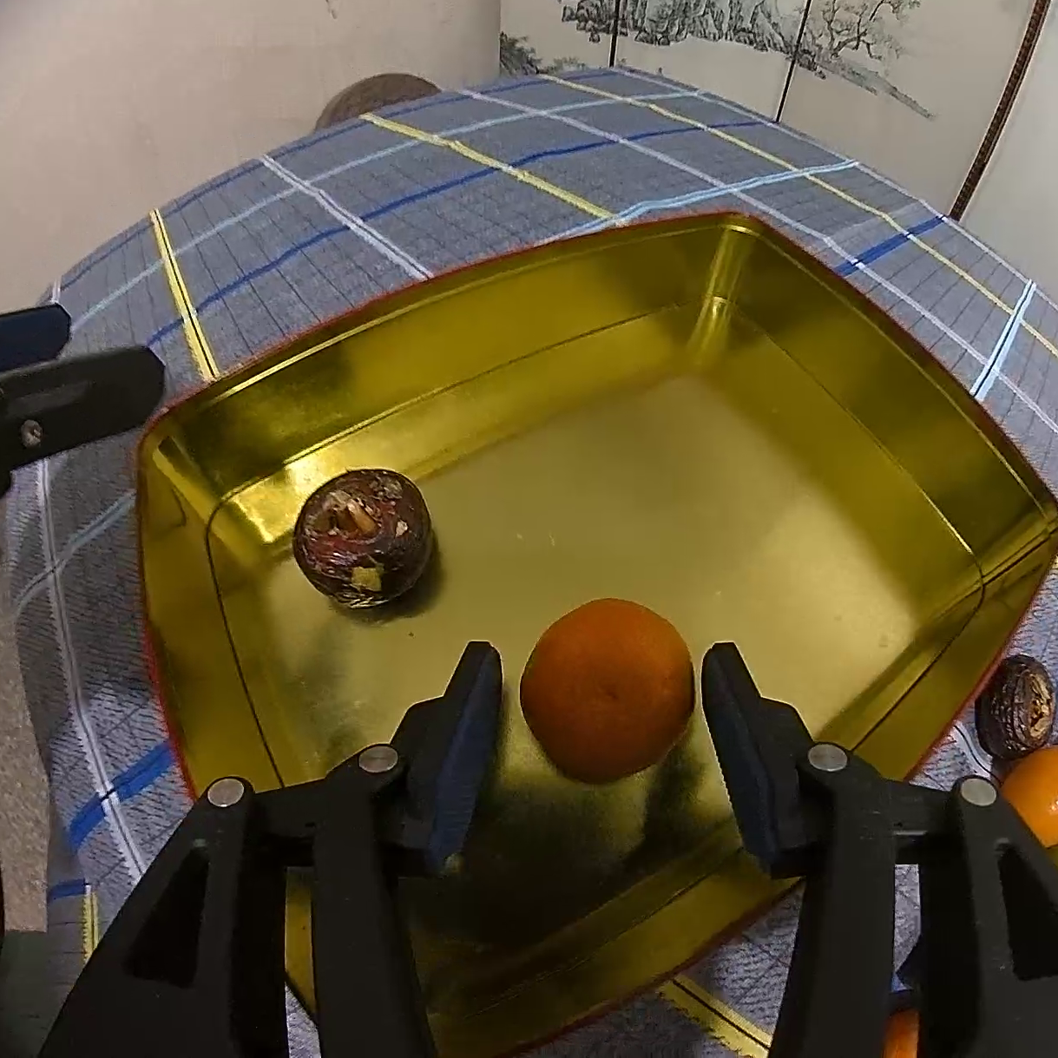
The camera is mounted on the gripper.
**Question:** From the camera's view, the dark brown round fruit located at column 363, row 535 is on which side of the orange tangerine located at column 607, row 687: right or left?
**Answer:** Left.

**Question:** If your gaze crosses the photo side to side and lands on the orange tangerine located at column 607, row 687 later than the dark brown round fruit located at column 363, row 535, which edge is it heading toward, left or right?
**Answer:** Right.

